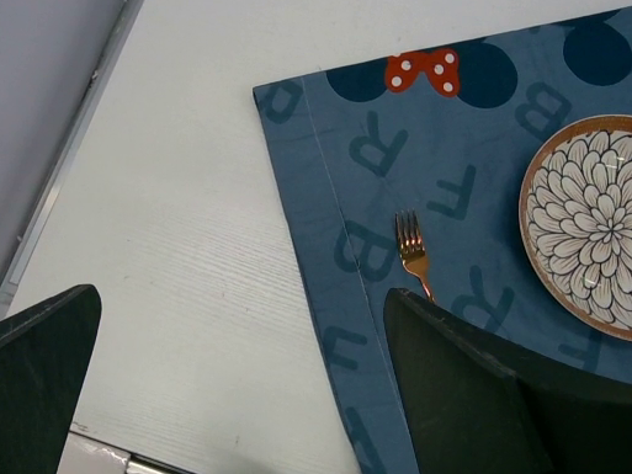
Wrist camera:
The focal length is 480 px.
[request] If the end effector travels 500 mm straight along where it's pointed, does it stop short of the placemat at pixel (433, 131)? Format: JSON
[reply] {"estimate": false}
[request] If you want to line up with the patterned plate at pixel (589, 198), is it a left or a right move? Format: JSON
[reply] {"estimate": "right"}
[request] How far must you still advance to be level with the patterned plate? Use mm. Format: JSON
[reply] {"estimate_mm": 233}
